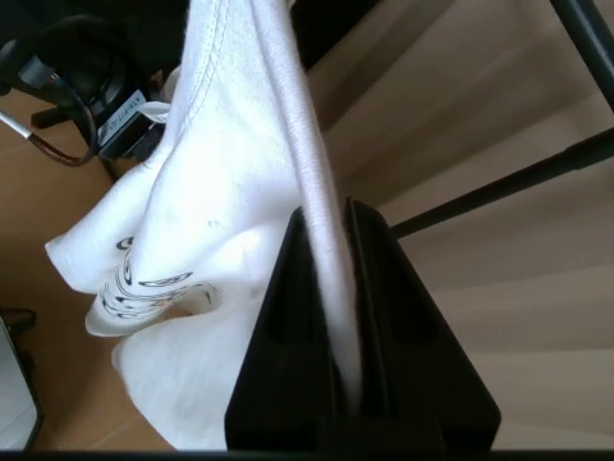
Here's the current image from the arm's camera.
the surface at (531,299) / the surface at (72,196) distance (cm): 118.2
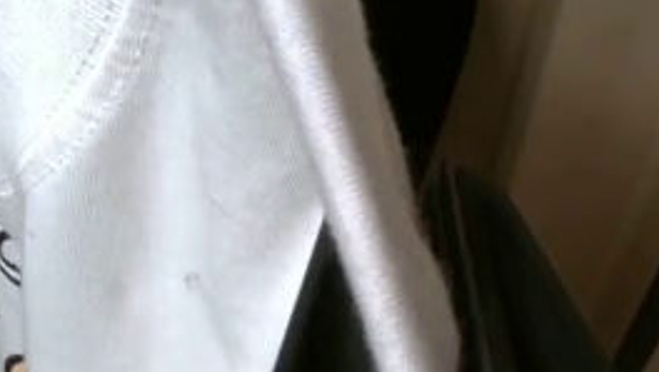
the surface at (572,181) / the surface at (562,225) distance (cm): 5.6
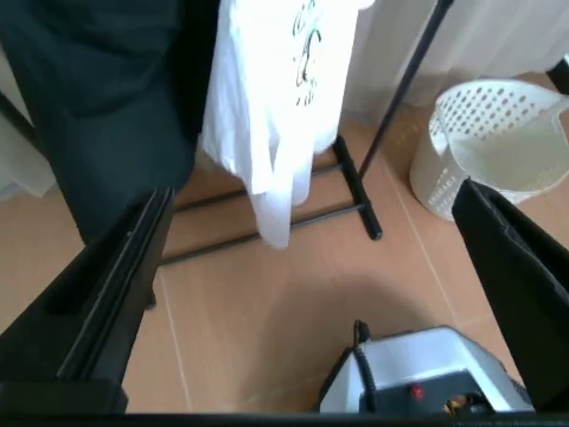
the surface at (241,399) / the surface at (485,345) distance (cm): 74.6
